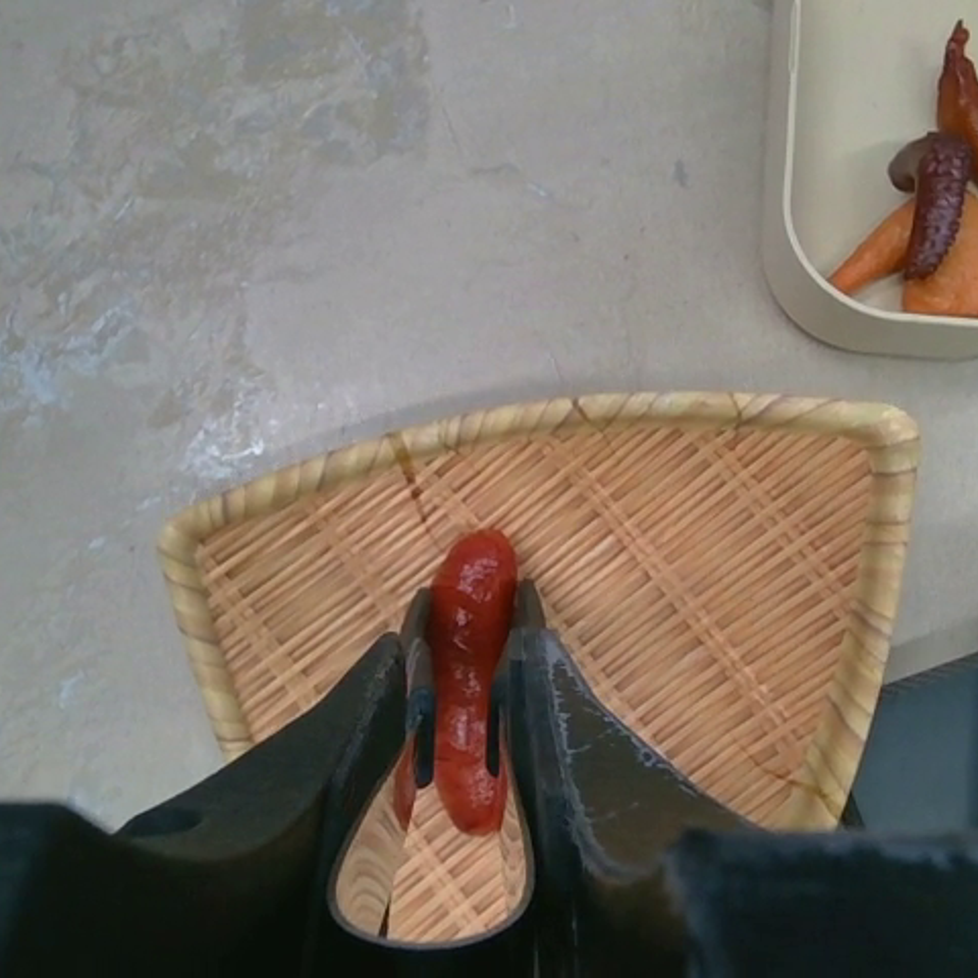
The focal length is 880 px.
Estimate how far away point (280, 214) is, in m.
0.330
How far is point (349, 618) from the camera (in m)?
0.287
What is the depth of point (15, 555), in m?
0.314
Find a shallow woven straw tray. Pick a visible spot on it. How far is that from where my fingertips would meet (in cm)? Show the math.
Where the fingertips would meet: pixel (473, 640), depth: about 14.8 cm
Shallow woven straw tray: pixel (701, 510), depth: about 27.7 cm
Forward = object depth - fingertip depth = 27.7 - 14.8 = 12.9 cm
Right of the fingertips: about 6.5 cm
Down from the fingertips: about -2.0 cm
Total distance = sqrt(forward^2 + right^2 + down^2) = sqrt(12.9^2 + 6.5^2 + (-2.0)^2) = 14.6 cm
